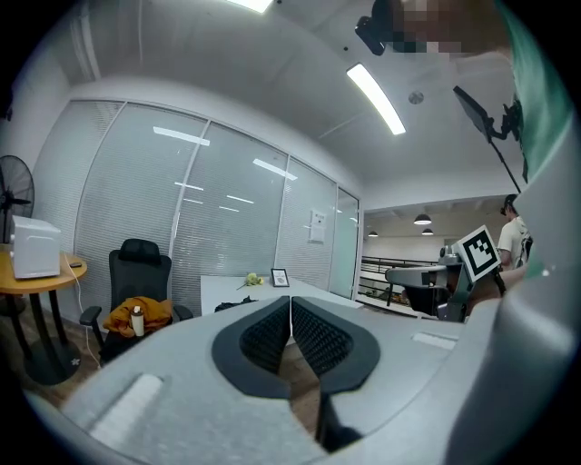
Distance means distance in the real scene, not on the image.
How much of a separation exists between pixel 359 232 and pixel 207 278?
2.957 metres

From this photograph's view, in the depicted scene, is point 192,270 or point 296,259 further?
point 296,259

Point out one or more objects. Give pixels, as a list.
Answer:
- umbrella (235,305)

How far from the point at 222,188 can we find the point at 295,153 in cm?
120.6

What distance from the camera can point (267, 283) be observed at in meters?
1.255

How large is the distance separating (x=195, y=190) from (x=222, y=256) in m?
0.710

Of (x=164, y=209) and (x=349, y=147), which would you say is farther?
(x=349, y=147)

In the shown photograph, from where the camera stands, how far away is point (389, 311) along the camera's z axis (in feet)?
6.829

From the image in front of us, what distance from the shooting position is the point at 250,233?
57.59 inches

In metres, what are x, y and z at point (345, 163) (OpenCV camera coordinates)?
(1.224, -1.464, 2.722)

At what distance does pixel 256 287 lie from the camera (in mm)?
1100

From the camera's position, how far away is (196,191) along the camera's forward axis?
1154 millimetres

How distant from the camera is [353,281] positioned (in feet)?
8.968

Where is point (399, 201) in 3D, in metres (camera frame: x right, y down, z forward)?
(2.321, -0.615, 2.401)

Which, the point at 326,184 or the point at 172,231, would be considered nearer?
the point at 172,231

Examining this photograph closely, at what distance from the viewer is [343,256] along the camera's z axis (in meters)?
2.509

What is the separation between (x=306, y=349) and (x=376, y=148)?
349.0cm

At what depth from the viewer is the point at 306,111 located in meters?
1.893
